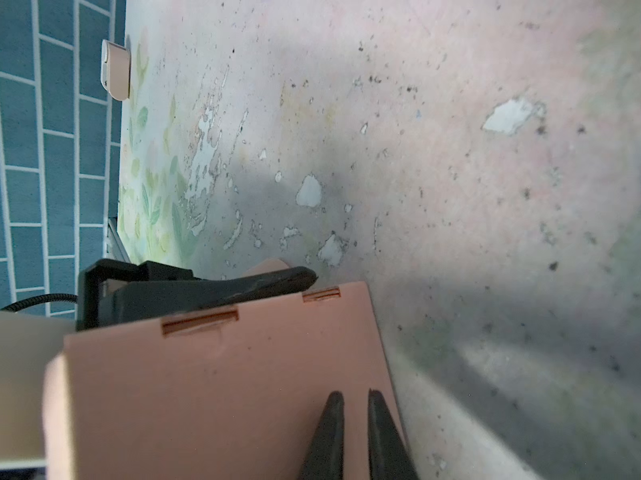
which nearer the surface at 437,21 vs the surface at 557,441:
the surface at 557,441
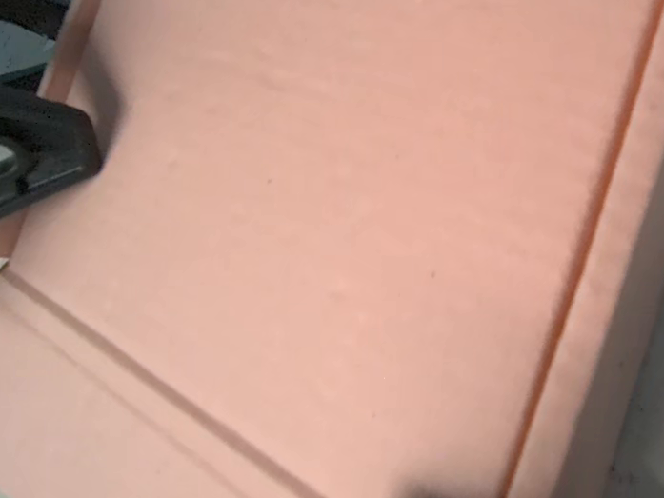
which nearer the surface at 127,495 vs the surface at 485,462:
the surface at 485,462
